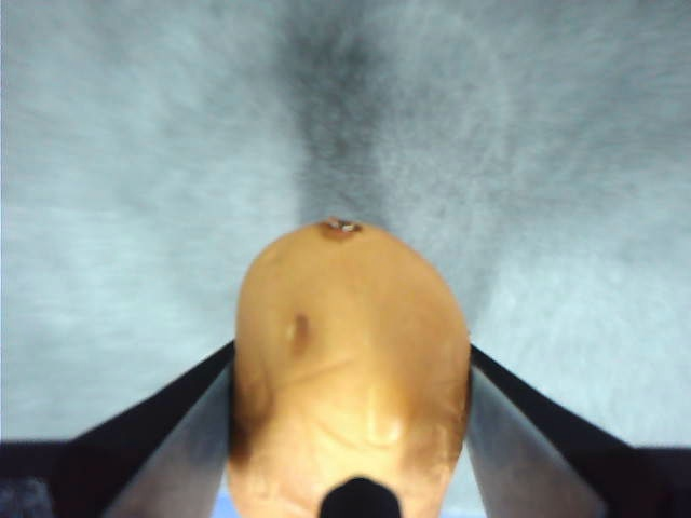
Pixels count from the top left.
* **the potato at (351, 367) depth value (m):** 0.09
* **depth reading for the point at (135, 144) (m):** 0.15
* **sensor-to-point at (434, 83) distance (m):** 0.13
* **the point at (487, 260) camera distance (m):** 0.16
* **the point at (604, 370) depth value (m):** 0.18
* **the point at (224, 253) depth value (m):** 0.16
